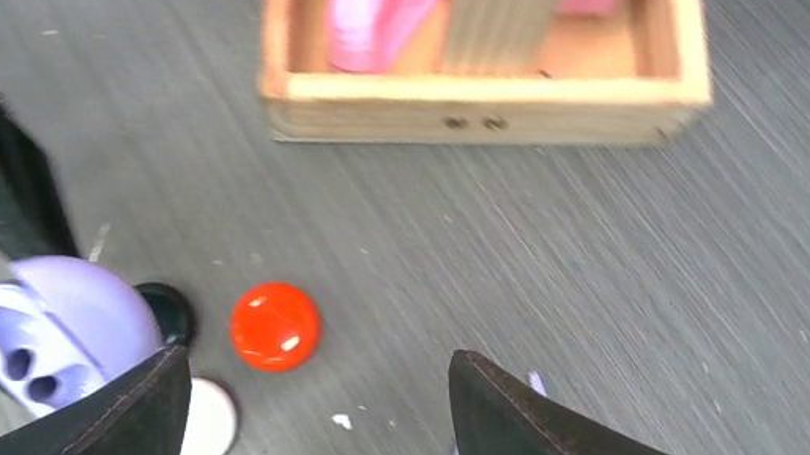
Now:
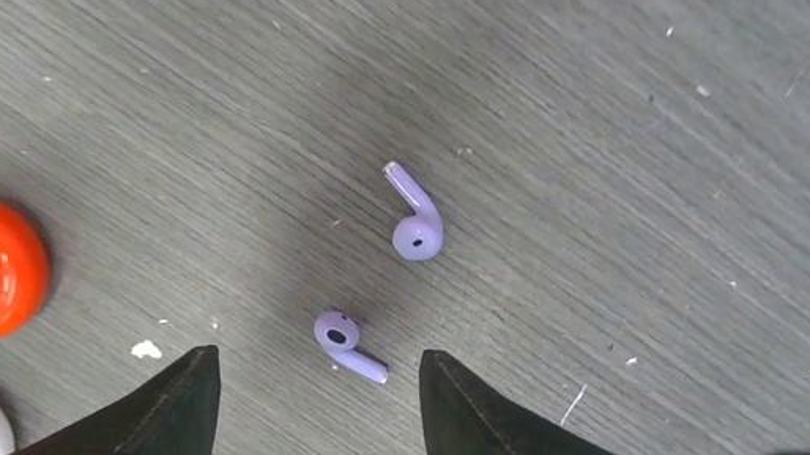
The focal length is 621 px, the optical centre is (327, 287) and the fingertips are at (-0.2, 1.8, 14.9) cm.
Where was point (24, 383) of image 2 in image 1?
[253, 407]
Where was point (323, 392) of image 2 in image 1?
out of view
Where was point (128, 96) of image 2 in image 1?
[401, 277]
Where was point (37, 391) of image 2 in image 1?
[259, 416]
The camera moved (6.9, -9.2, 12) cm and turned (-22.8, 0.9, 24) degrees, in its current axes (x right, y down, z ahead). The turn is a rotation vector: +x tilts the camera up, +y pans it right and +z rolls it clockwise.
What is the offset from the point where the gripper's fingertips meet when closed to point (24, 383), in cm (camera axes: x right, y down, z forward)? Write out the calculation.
Same point in image 1: (253, 407)
Lens distortion: small
Corrected for the turn = (253, 407) rotated by (22.8, -0.9, -24) degrees = (247, 186)
Shift in x = 247 - 24 = 223 px
Pixels from centre = 247 - 327 = -80 px
Depth = (focal length × move right - pixels from centre × move ahead) / shift = (621 × 6.9 - (-80) × 12) / 223 = (4284.9 - (-960)) / 223 = 5244.9 / 223 = 23.5 cm
Right of the camera = (x - centre x) × depth / focal length = (24 - 327) × 23.5 / 621 = -11.5 cm
Down from the camera = (y - centre y) × depth / focal length = (383 - 287) × 23.5 / 621 = 3.6 cm
From the fingertips = (right, down, depth) - fingertips = (-11.5, 3.6, 23.5) - (-0.2, 1.8, 14.9) = (-11.3, 1.8, 8.6) cm
Between the fingers? no
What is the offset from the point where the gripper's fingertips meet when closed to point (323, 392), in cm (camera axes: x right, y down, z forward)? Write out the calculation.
Same point in image 1: out of view, so can't triangulate
Depth ≈ 22.2 cm
Right of the camera = (x - centre x) × depth / focal length = (323 - 327) × 22.2 / 621 = -0.1 cm
Down from the camera = (y - centre y) × depth / focal length = (392 - 287) × 22.2 / 621 = 3.8 cm
From the fingertips = (right, down, depth) - fingertips = (-0.1, 3.8, 22.2) - (-0.2, 1.8, 14.9) = (0.1, 2.0, 7.3) cm
Between the fingers? no
